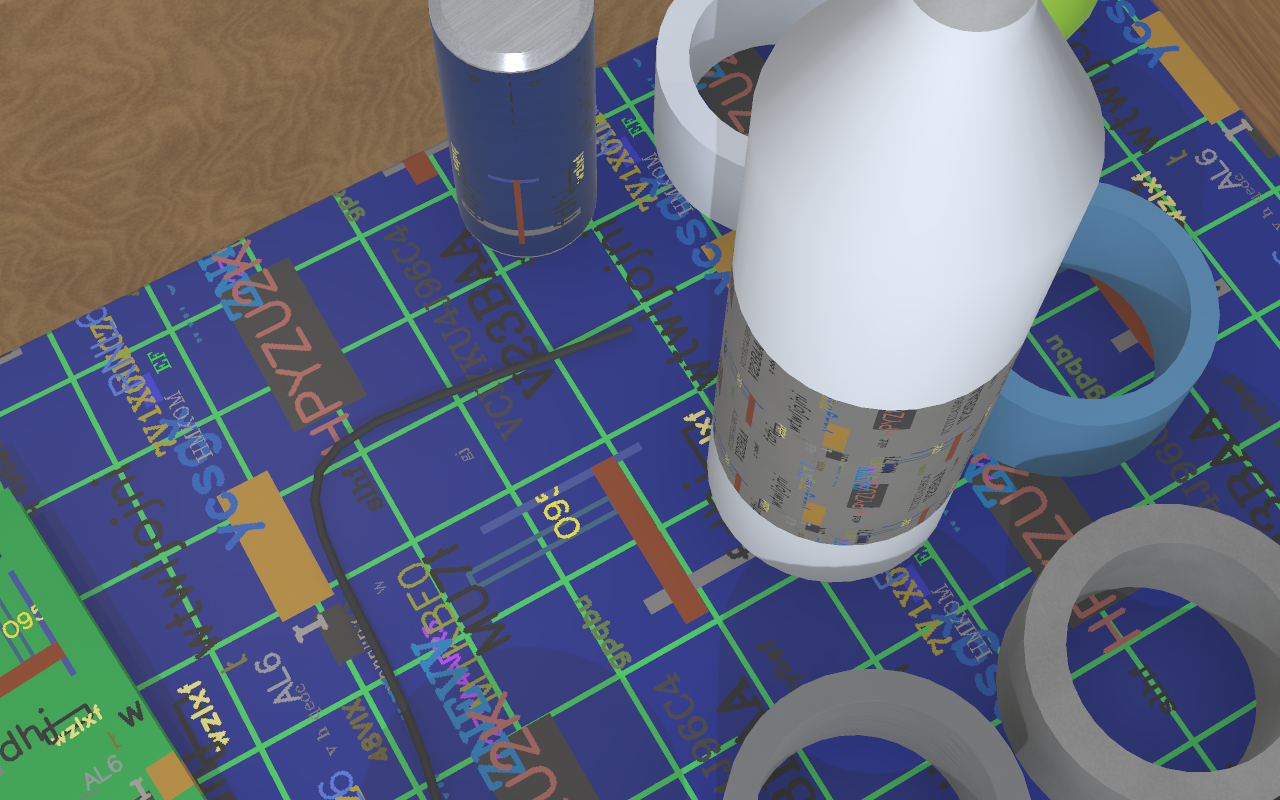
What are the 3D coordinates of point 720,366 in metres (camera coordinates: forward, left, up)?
(0.601, -0.026, 0.011)

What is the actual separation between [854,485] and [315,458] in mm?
210

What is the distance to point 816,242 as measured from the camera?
457 millimetres

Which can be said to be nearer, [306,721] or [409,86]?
[306,721]

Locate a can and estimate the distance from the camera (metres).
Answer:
[520,118], 0.621 metres

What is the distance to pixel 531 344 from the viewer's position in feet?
2.301

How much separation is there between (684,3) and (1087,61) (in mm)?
169

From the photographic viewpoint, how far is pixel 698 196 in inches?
28.17

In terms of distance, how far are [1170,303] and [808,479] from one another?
17.9 cm

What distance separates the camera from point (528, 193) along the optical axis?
0.667 m

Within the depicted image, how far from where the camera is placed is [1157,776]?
0.593 m

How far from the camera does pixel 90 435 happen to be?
2.246 ft

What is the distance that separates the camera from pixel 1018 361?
2.301ft

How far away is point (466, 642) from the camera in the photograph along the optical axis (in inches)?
25.83

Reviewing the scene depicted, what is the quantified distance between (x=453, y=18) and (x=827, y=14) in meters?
0.179

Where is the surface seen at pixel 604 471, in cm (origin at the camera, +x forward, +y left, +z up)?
(68.2, 1.3, -2.6)

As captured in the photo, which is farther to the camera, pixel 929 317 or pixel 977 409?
pixel 977 409

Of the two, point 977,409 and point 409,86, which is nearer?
point 977,409
